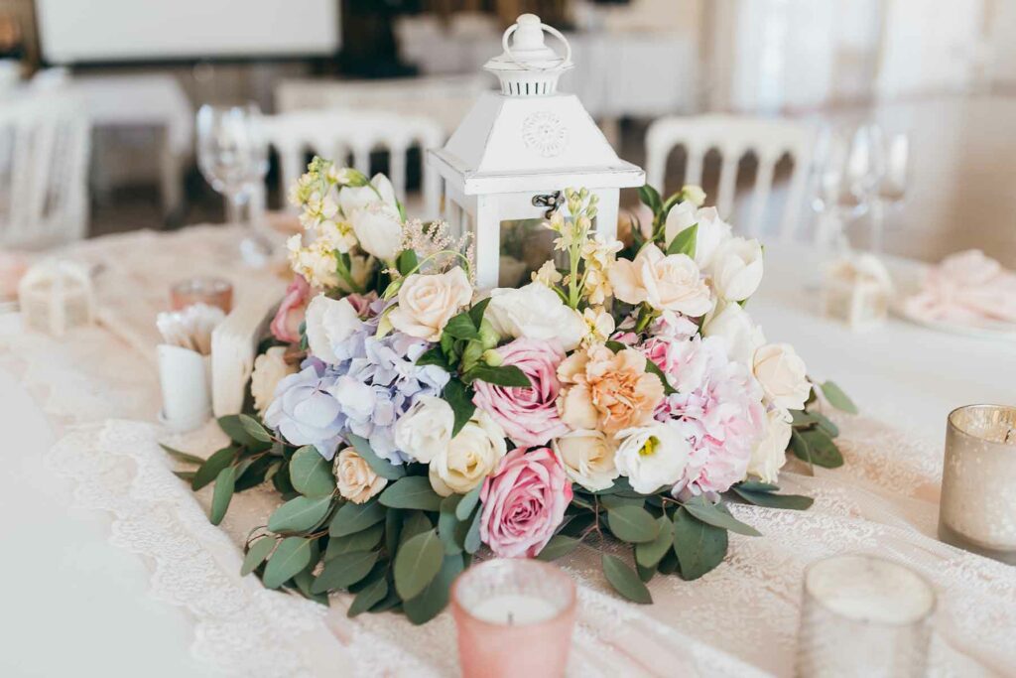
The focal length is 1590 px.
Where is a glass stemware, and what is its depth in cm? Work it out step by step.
Location: (236, 167)
Opposite edges: (221, 106), (256, 264)
Apparent size = √((256 - 221)² + (264 - 106)²) = 162 px
True size ≈ 21.3 cm
Depth = focal length · true size / apparent size = 1590 · 21.3 / 162 = 209.1 cm
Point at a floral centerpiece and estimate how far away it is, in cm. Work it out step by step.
Location: (511, 403)
Opposite edges: (176, 454), (836, 387)
Apparent size = √((836 - 176)² + (454 - 387)²) = 663 px
True size ≈ 50.4 cm
Depth = focal length · true size / apparent size = 1590 · 50.4 / 663 = 120.9 cm
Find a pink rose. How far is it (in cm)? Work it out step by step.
Location: (523, 503)
Opposite edges: (501, 556), (547, 448)
Apparent size = √((547 - 501)² + (556 - 448)²) = 117 px
True size ≈ 8.8 cm
Depth = focal length · true size / apparent size = 1590 · 8.8 / 117 = 119.6 cm
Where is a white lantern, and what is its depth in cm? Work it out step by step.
Location: (525, 155)
Opposite edges: (497, 285), (550, 27)
Apparent size = √((550 - 497)² + (285 - 27)²) = 263 px
True size ≈ 21.3 cm
Depth = focal length · true size / apparent size = 1590 · 21.3 / 263 = 128.8 cm
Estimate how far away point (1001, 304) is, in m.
1.74
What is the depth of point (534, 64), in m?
1.29
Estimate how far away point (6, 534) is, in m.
1.26
